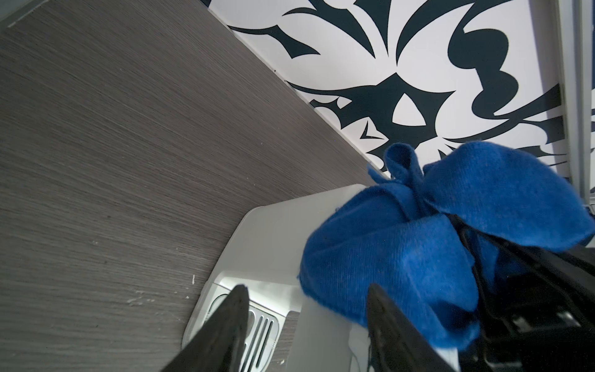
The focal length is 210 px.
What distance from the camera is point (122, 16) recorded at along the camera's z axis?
0.862 ft

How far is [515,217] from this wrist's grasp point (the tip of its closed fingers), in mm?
120

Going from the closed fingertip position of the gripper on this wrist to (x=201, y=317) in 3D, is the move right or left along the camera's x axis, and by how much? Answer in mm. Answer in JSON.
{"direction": "left", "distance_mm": 113}

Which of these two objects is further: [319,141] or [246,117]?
[319,141]

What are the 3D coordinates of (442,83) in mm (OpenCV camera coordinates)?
(289, -186, 432)

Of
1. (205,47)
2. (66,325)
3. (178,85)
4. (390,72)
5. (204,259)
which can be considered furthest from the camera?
(390,72)

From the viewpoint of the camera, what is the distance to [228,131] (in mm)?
329

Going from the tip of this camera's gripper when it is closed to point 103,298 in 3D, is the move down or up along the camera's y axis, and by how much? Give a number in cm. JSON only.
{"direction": "down", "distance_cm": 5.5}

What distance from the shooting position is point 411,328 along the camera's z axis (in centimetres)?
7.5

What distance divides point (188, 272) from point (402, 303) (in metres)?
0.239

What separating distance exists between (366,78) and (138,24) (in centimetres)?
39.4

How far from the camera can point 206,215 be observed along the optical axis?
10.91 inches

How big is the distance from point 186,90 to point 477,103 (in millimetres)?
575

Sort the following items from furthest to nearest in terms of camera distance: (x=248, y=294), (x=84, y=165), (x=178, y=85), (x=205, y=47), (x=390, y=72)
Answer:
(x=390, y=72) → (x=205, y=47) → (x=178, y=85) → (x=84, y=165) → (x=248, y=294)

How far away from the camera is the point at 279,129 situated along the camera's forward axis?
0.405m

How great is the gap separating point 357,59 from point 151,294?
0.476 meters

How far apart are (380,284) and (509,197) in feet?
0.276

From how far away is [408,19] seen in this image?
1.148 feet

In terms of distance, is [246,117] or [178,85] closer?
[178,85]

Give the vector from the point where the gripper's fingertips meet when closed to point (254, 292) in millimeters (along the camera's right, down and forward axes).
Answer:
(-61, 83, 165)

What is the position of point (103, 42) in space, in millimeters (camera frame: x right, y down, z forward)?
(-235, -150, 243)

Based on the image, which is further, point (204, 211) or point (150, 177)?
point (204, 211)

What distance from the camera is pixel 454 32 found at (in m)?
0.356

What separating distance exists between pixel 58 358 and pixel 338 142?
1.706 feet

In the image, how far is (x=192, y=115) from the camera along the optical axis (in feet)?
0.968

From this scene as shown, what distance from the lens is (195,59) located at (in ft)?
1.041

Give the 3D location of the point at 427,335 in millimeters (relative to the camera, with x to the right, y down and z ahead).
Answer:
(66, 78, 111)
